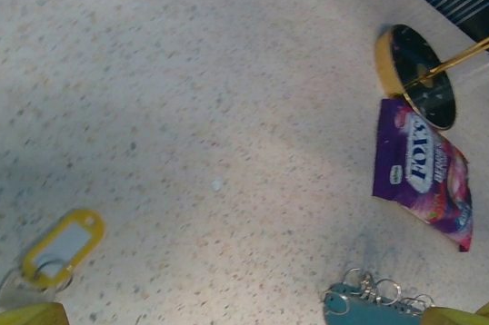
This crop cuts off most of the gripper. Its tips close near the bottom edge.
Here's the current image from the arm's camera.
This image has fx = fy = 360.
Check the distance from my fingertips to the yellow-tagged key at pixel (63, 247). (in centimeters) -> about 13.4 cm
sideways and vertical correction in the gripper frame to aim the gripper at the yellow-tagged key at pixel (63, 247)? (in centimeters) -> 9.6 cm left, 3.8 cm down
